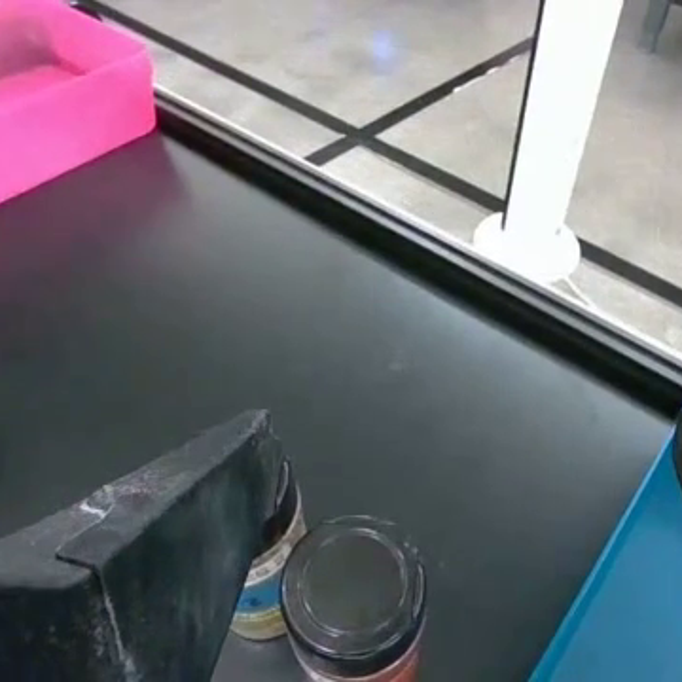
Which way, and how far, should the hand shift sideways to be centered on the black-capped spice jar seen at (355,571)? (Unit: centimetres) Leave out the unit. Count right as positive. -3.3
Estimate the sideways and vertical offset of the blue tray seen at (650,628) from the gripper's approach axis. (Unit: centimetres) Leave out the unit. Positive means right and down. 8.9, 16.4
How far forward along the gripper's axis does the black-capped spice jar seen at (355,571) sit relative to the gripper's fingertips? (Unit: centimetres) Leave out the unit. 5.4
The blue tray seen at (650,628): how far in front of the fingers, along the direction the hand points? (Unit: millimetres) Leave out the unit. 118
